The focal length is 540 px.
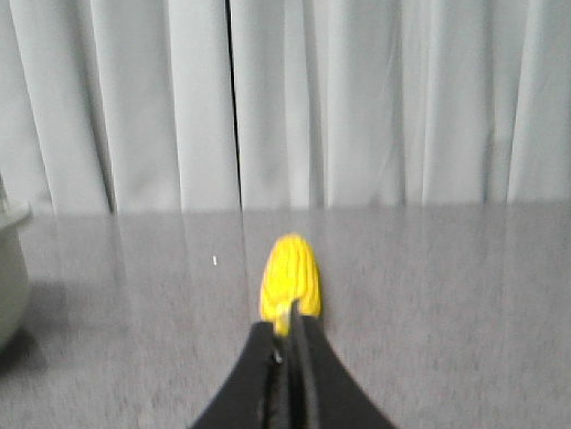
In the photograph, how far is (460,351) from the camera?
422mm

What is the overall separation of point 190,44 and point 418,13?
0.302 meters

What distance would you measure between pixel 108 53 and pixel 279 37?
9.20 inches

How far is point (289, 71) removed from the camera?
2.438 feet

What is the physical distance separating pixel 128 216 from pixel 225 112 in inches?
8.52

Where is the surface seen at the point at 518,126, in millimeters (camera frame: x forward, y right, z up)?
(753, 318, 120)

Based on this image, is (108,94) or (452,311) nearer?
(452,311)

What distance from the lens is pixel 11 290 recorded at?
0.425 metres

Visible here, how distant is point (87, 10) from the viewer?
28.85 inches

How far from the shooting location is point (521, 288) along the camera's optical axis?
52.1cm

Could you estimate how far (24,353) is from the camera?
0.445 metres

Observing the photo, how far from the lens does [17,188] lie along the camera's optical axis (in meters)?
0.815

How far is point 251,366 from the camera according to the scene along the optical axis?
0.092m

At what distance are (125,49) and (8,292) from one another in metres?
0.430

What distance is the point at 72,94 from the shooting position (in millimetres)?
758

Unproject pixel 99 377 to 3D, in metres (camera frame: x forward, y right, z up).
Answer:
(0.407, -0.139, -0.122)

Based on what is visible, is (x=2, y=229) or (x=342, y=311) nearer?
(x=2, y=229)

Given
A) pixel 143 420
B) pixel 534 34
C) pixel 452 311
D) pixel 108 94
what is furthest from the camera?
pixel 108 94

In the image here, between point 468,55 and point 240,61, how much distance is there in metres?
0.302

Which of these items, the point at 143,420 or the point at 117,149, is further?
the point at 117,149

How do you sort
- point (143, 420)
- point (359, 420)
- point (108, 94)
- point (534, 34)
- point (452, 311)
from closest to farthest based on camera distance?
point (359, 420)
point (143, 420)
point (452, 311)
point (534, 34)
point (108, 94)

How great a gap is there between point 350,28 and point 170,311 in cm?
43.4

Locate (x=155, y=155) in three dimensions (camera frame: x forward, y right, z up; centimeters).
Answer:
(79.5, -19.1, 8.7)
